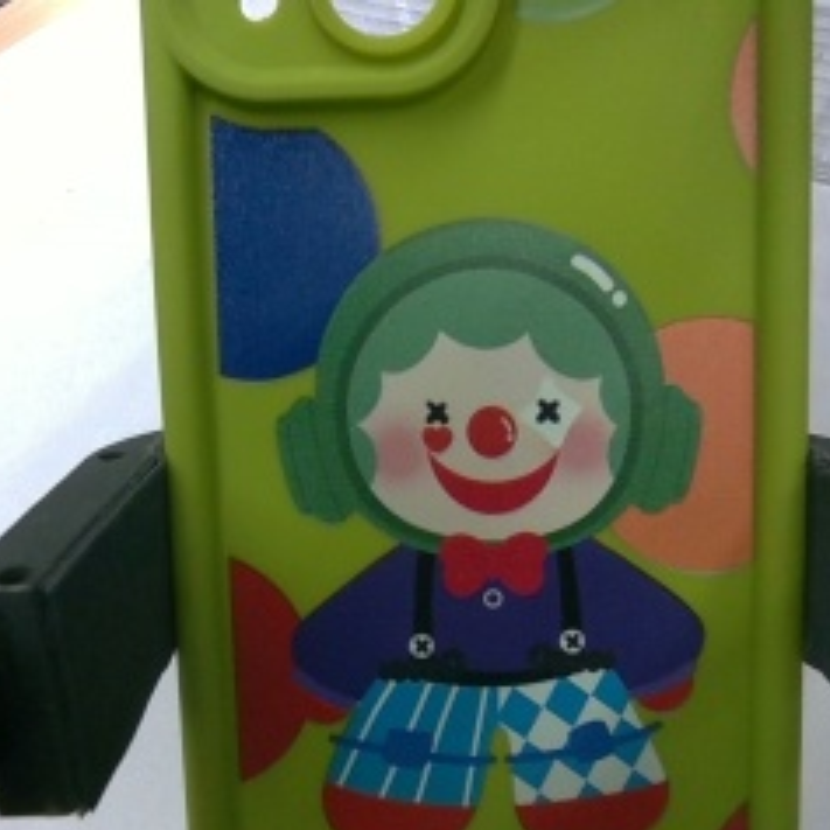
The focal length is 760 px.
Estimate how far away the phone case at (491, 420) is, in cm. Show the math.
Actual size ≈ 6.6 cm
Edges: (166, 420), (803, 420)
Size in the image = 803 - 166 = 637 px
Distance = focal length × actual size / size in the image = 760 × 6.6 / 637 = 7.9 cm
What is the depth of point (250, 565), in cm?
8.1
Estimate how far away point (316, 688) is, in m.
0.08
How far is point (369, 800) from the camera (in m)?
0.08
